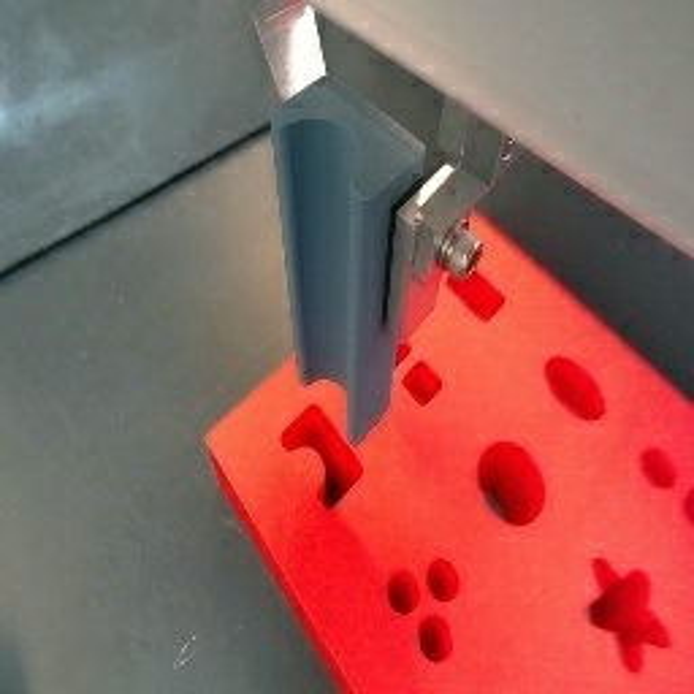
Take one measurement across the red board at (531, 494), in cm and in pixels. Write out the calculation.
Actual size: about 23.6 cm
Edge pixels: (323, 653), (670, 389)
Size in pixels = sqrt((670 - 323)^2 + (653 - 389)^2) = 436 px
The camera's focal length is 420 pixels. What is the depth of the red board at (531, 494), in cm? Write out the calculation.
Distance = focal length * actual size / size in pixels = 420 * 23.6 / 436 = 22.7 cm
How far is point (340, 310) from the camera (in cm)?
15.0
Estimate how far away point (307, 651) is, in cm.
22.9
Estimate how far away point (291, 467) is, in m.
0.222
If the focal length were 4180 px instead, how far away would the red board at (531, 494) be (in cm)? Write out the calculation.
Distance = focal length * actual size / size in pixels = 4180 * 23.6 / 436 = 226.3 cm
